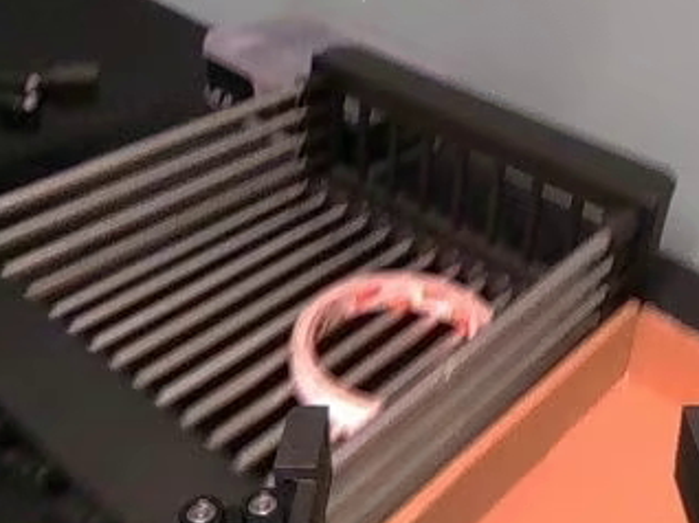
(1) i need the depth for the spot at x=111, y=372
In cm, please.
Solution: Roughly 27 centimeters from the viewpoint.
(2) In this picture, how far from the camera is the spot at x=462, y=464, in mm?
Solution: Around 301 millimeters.
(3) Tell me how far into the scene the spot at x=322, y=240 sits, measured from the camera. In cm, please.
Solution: The camera is 46 centimeters from the spot at x=322, y=240.
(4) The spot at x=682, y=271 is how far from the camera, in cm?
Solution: About 46 centimeters from the camera.
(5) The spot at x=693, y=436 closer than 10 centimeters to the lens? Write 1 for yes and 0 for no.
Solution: 0
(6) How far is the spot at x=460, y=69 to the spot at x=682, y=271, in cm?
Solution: Close to 20 centimeters.
